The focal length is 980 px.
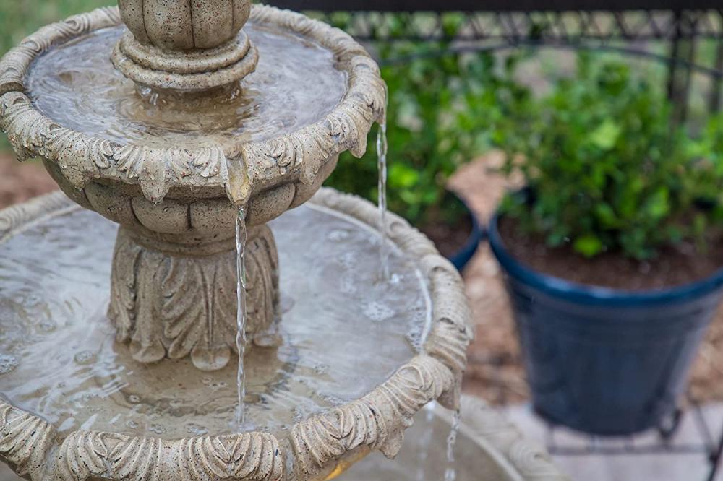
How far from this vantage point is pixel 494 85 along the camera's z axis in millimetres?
3670

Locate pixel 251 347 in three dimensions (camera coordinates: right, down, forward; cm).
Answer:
(-23, 22, 207)

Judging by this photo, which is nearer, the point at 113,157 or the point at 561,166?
the point at 113,157

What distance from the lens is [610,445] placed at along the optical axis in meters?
3.84

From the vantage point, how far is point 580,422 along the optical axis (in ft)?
12.0

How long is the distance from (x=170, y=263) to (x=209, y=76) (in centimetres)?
39

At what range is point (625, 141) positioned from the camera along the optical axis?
11.4ft

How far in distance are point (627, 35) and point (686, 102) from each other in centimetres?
78

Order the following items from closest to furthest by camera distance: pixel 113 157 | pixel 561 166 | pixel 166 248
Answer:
pixel 113 157, pixel 166 248, pixel 561 166

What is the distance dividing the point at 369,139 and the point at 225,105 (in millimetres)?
1726

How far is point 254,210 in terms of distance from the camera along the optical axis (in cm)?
173

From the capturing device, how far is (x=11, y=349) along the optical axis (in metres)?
1.97

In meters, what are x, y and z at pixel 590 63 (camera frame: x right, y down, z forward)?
(0.91, -0.71, 3.91)

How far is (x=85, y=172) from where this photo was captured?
159 cm

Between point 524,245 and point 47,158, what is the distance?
2.27 m

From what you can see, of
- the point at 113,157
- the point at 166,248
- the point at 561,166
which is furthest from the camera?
the point at 561,166

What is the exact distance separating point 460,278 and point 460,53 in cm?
188

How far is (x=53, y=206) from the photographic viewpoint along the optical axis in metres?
2.37

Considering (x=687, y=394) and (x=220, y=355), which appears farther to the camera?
(x=687, y=394)

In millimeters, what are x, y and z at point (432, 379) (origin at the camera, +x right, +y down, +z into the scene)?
(134, 262, 1848)

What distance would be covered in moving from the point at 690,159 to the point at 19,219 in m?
2.38

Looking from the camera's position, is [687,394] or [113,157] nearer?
[113,157]

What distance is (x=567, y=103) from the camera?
358 cm
